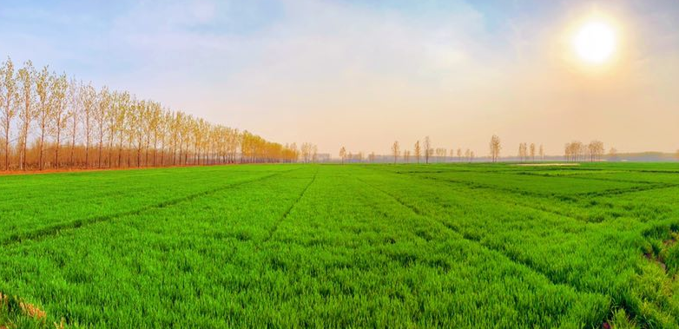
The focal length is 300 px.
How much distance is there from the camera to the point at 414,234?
8.61 m

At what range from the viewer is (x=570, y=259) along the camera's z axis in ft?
20.2

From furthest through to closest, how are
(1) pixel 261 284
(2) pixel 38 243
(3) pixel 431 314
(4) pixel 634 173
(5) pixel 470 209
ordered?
(4) pixel 634 173 > (5) pixel 470 209 > (2) pixel 38 243 > (1) pixel 261 284 > (3) pixel 431 314

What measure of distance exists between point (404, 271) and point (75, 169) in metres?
67.0

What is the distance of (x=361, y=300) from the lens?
426 centimetres

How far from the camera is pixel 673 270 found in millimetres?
5699

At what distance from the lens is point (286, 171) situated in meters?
60.2

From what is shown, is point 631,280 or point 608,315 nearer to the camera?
point 608,315

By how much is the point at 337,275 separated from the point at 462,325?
225 centimetres

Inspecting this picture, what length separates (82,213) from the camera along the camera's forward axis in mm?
11758

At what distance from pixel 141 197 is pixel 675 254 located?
847 inches

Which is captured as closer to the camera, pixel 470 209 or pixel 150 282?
pixel 150 282

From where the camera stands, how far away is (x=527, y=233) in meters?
8.73

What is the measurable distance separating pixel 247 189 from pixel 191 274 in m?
17.9

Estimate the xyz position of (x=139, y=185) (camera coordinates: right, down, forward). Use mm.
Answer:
(-16499, 1718, 24453)

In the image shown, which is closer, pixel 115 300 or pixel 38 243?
pixel 115 300

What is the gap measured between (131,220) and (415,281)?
33.9ft

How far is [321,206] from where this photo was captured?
1467 centimetres

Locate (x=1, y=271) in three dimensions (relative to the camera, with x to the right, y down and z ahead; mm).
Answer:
(-6257, 1976, 5488)

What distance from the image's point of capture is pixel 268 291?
4.67 metres

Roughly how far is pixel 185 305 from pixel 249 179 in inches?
1251

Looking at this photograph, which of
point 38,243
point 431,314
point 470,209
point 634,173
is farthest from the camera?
point 634,173

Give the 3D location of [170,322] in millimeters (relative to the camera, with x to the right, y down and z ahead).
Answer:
(-2138, 2001, 3756)
